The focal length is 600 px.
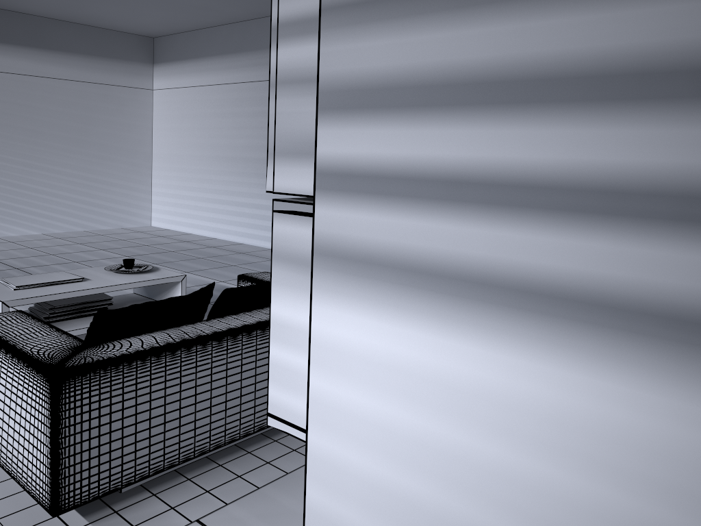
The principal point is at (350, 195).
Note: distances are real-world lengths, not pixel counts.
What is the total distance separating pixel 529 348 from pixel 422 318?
4.7 inches

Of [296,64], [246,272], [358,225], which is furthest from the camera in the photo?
[246,272]

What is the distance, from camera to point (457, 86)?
60 cm

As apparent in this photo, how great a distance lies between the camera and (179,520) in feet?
6.80

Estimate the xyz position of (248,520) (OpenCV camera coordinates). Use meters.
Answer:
(-0.35, 1.12, 2.09)

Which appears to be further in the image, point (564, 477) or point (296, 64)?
point (296, 64)

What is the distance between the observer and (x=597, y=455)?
52 cm

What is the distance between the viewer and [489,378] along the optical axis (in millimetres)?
590

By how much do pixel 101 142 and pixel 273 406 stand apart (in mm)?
8992

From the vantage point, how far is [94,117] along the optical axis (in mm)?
9088

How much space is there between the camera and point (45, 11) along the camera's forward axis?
318 inches

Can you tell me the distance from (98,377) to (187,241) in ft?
21.5

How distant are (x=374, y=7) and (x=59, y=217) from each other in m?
9.20

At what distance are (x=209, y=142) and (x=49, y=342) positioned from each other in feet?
22.4

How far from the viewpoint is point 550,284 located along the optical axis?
1.79 feet

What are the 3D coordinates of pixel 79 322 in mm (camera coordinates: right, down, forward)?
(-1730, 809, 3845)

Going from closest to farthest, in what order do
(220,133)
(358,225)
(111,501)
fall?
(358,225) → (111,501) → (220,133)

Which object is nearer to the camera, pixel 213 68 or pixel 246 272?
pixel 246 272

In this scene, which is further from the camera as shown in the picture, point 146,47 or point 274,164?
point 146,47

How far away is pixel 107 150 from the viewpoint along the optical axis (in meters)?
9.28

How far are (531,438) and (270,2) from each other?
23.5ft

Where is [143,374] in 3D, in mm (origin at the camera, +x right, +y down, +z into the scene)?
(-737, 637, 2148)

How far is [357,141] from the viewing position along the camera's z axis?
691 mm
